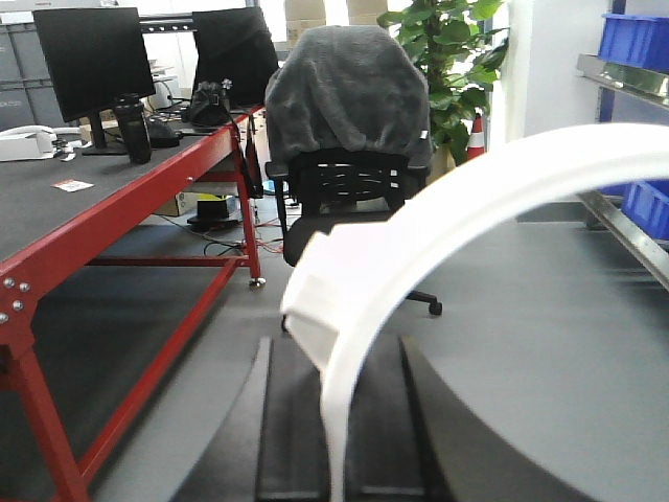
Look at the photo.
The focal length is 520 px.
> Find the black bottle and give the pixel.
(131, 126)
> Find a blocky white fitting and give the pixel.
(324, 293)
> The surface at (571, 131) is how far from the camera in centimetres? Round it. Say it as you would aloud.
Nine centimetres.
> What's the depth of the leafy plant @ (450, 42) in this frame in centimetres? Round it. Say it as you would aloud.
Two hundred sixty-two centimetres.
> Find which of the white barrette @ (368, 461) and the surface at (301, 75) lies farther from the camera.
Not visible.
> In terms of distance to the camera, which is greater: the surface at (422, 267) or the monitor @ (94, 47)?
The monitor @ (94, 47).
